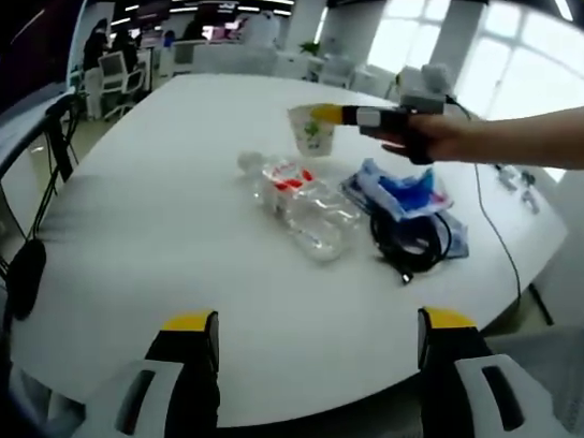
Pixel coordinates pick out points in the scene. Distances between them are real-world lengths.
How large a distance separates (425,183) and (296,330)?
27.6cm

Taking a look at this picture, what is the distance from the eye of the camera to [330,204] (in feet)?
0.772

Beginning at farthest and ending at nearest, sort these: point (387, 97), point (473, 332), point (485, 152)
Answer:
1. point (387, 97)
2. point (485, 152)
3. point (473, 332)

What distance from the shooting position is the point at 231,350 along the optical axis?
0.507ft

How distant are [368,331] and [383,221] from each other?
0.151 metres

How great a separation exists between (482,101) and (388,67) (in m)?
2.118

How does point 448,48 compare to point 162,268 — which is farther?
point 448,48

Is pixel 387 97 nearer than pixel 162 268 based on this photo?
No

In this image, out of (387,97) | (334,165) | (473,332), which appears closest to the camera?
(473,332)

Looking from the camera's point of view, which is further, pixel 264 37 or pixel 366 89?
pixel 366 89

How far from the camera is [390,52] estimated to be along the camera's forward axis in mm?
3043

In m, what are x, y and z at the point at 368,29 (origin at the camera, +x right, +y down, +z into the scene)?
(1.510, -3.998, 3.354)

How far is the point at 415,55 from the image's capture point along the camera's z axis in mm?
2499

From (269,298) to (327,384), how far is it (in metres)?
0.091

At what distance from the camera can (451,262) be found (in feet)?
0.870

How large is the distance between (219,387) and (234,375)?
0.016 meters

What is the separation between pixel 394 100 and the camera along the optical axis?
107.96 inches

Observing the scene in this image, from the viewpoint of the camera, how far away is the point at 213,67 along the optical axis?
0.912 meters

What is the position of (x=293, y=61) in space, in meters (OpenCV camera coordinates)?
(-0.023, -2.204, 2.657)

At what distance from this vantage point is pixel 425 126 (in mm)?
242

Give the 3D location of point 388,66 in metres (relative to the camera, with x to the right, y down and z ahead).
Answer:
(1.684, -2.790, 3.186)

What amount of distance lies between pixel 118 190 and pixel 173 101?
42.1 cm

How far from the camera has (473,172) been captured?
1.971ft
